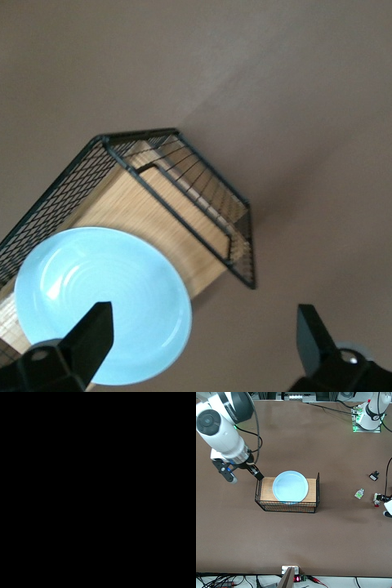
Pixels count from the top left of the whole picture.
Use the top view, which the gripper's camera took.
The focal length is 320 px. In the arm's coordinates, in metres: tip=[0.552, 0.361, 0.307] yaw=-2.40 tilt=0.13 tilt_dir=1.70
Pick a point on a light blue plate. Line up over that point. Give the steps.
Light blue plate: at (133, 286)
Spot straight below the gripper: (220, 255)
Gap right in the picture: about -0.096 m
Gap up in the picture: about -0.063 m
Picture right, in the arm's axes = (cos(yaw), sin(yaw)) = (cos(-2.40), sin(-2.40)) = (-0.737, -0.675)
Picture up, in the arm's axes = (-sin(yaw), cos(yaw)) = (0.675, -0.737)
Move = gap right * picture right + gap up * picture up = -0.096 * (-0.737, -0.675) + (-0.063) * (0.675, -0.737) = (0.028, 0.111) m
New position = tip + move = (0.552, 0.361) + (0.028, 0.111) = (0.580, 0.472) m
Length of the move = sqrt(0.028^2 + 0.111^2) = 0.114 m
Lined up before the move (within 0.02 m)? 0.114 >= 0.02, so no
